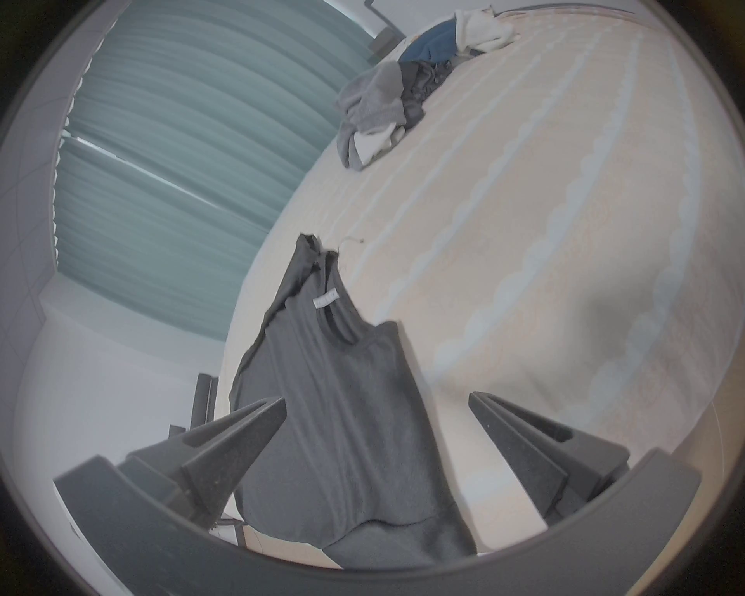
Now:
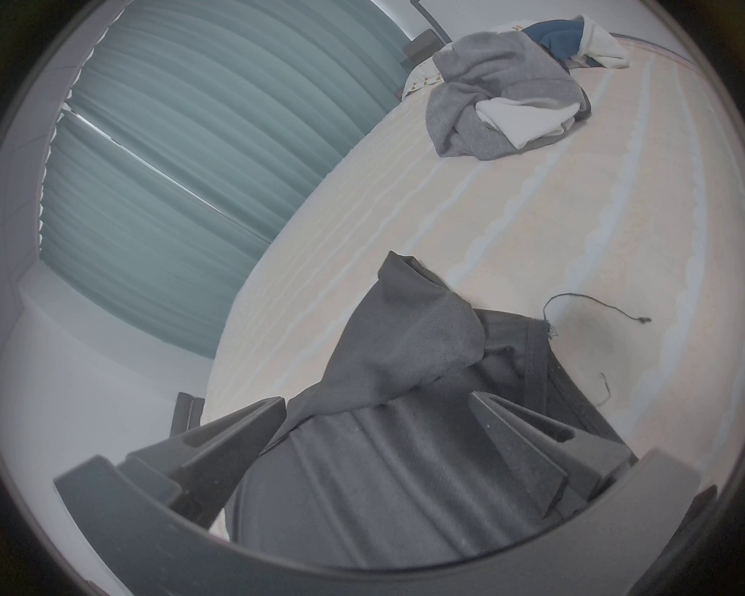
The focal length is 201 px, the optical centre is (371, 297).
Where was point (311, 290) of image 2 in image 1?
[283, 259]
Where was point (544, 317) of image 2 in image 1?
[337, 248]
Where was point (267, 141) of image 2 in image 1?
[256, 146]
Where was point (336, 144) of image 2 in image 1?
[315, 142]
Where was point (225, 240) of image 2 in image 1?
[229, 234]
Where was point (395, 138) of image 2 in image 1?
hidden
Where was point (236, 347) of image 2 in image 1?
[243, 311]
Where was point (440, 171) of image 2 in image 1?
[341, 181]
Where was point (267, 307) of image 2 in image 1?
[262, 278]
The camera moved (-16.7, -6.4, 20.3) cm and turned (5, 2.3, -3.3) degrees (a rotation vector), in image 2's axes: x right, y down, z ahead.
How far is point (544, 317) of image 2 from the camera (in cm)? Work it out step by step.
In image 1: (337, 248)
Lens distortion: too large to triangulate
Depth by eye ≈ 10.0 cm
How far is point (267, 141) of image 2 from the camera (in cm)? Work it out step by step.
In image 1: (256, 146)
Lens distortion: too large to triangulate
Depth by eye ≈ 93.7 cm
